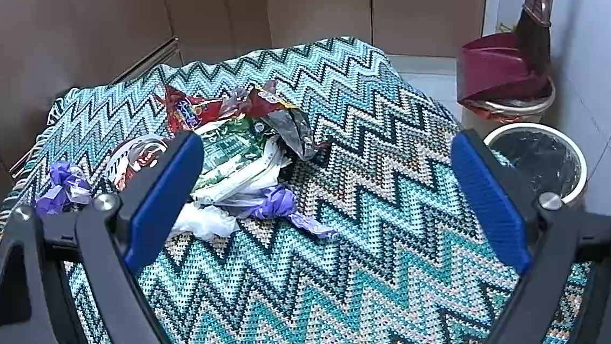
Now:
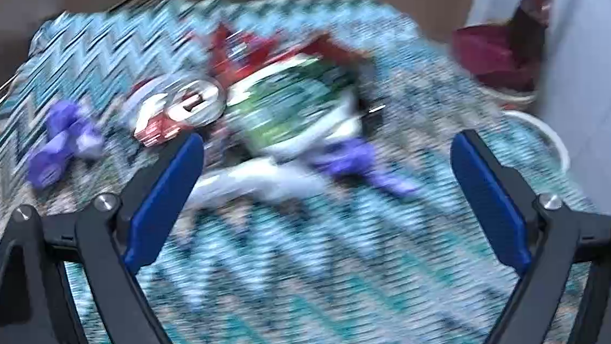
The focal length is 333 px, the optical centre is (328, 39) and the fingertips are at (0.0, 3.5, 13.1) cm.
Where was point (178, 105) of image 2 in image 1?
[138, 162]
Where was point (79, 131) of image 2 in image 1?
[71, 183]
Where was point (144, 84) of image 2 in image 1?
[126, 142]
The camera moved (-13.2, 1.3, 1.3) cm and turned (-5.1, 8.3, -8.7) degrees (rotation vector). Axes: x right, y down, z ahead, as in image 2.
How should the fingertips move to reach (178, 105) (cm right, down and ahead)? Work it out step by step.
Match in image 1: (138, 162)
Lens distortion: too large to triangulate
Depth ≈ 26.4 cm
Right of the camera ≈ -13.0 cm
Down from the camera ≈ 5.8 cm
Offset = (right, down, depth) − fingertips = (-13.0, 5.8, 26.4) − (0.0, 3.5, 13.1) = (-13.0, 2.3, 13.3) cm
Would the fingertips close on that exact spot? no
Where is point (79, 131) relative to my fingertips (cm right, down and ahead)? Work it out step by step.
Match in image 1: (71, 183)
Lens distortion: too large to triangulate
Depth ≈ 21.7 cm
Right of the camera ≈ -21.3 cm
Down from the camera ≈ 7.9 cm
Offset = (right, down, depth) − fingertips = (-21.3, 7.9, 21.7) − (0.0, 3.5, 13.1) = (-21.3, 4.4, 8.6) cm
Would the fingertips close on that exact spot? no
